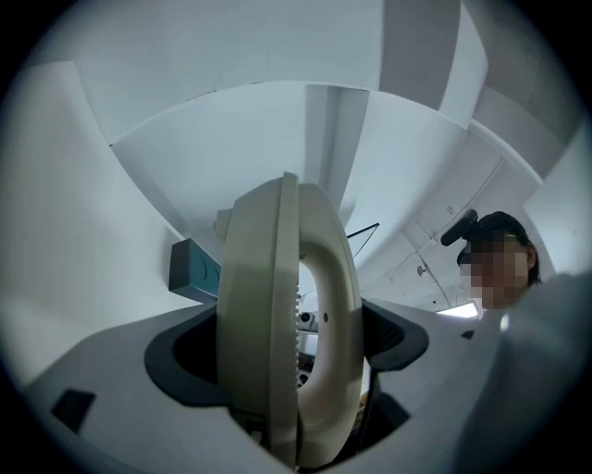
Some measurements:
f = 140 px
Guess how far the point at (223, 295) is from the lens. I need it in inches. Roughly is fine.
about 3 inches
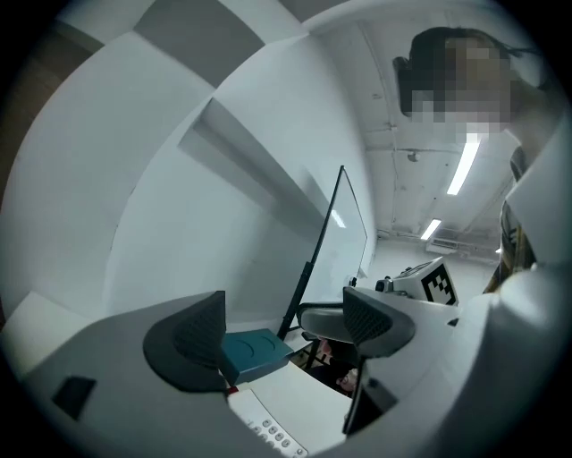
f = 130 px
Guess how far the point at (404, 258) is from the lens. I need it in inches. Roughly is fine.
about 137 inches
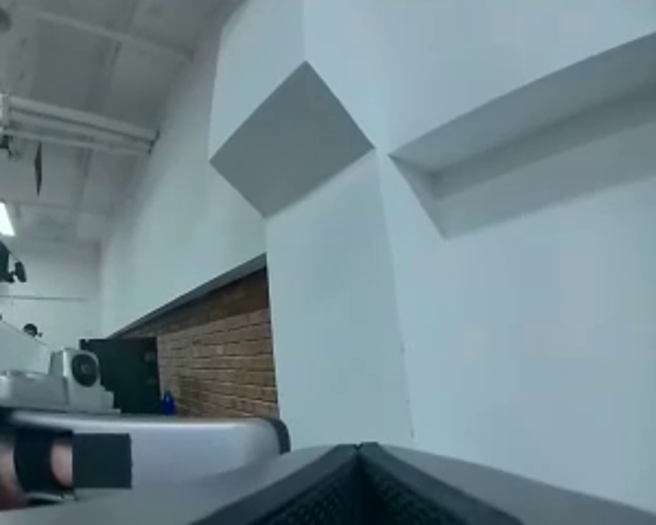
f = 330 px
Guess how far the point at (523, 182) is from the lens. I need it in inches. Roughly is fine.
about 22 inches
